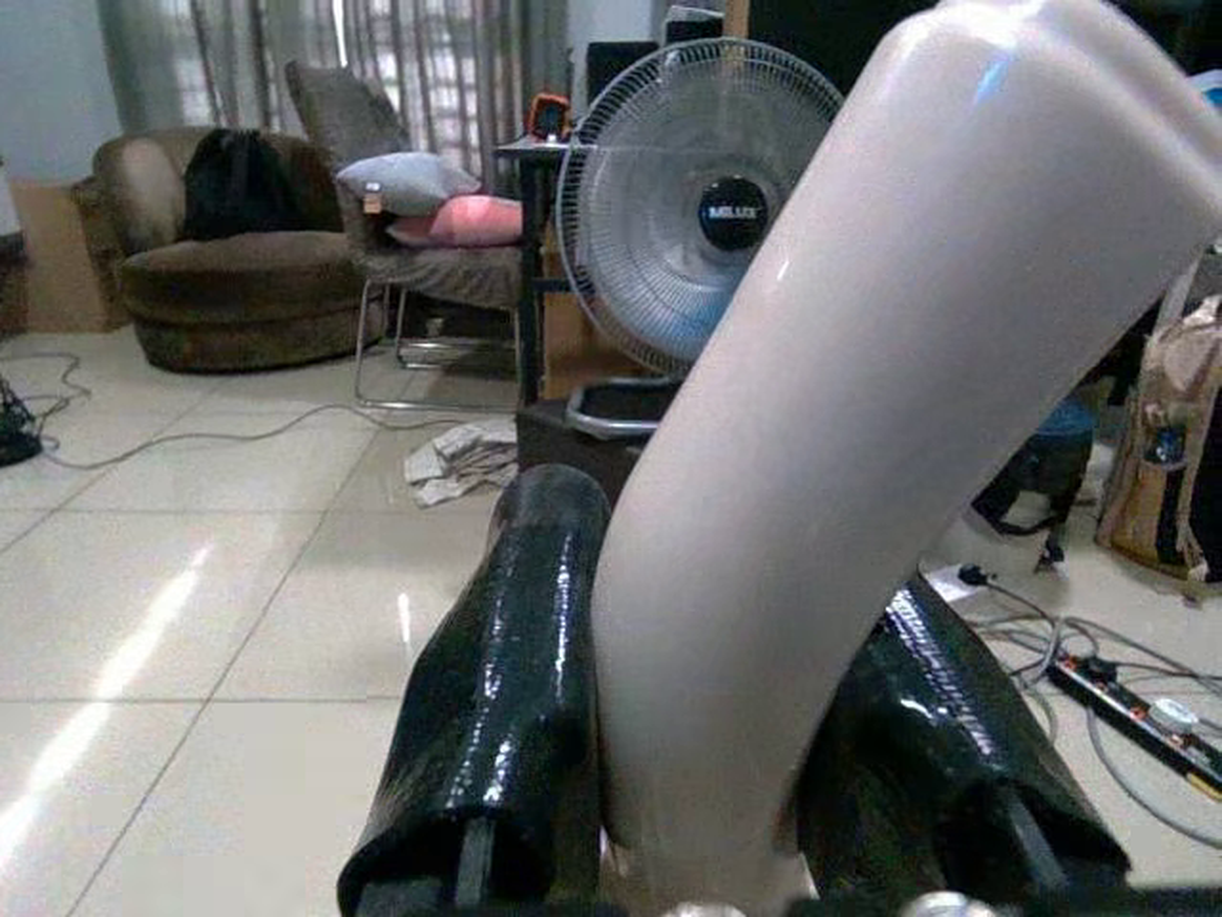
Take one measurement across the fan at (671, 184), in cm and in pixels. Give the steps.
Real span ~ 39.2 cm
Endpoints: (594, 320), (752, 43)
Apparent span = sqrt((752 - 594)**2 + (320 - 43)**2) = 319 px
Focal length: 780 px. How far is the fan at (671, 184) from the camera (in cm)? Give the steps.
Depth = focal length * real span / apparent span = 780 * 39.2 / 319 = 95.8 cm
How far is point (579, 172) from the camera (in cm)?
99.2
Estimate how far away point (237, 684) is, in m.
0.998
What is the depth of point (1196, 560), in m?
1.219
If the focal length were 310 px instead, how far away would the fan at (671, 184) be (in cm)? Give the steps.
Depth = focal length * real span / apparent span = 310 * 39.2 / 319 = 38.1 cm
